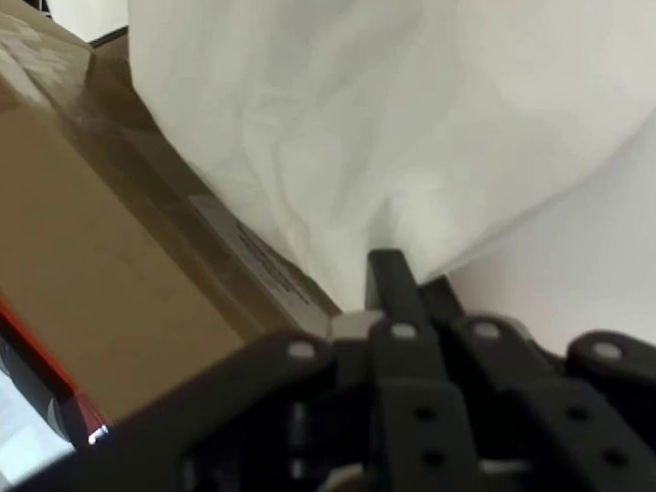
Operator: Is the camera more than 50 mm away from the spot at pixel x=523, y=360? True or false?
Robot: True
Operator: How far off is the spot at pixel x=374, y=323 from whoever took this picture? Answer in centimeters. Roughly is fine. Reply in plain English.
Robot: Relative to the camera, the spot at pixel x=374, y=323 sits at a depth of 13 cm.
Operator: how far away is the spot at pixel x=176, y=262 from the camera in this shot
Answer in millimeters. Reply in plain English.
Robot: From the lens, the spot at pixel x=176, y=262 is about 198 mm away.
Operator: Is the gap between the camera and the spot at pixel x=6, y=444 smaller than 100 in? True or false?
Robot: True
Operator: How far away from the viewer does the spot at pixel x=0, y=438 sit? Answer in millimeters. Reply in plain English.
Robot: The spot at pixel x=0, y=438 has a depth from the camera of 2191 mm.
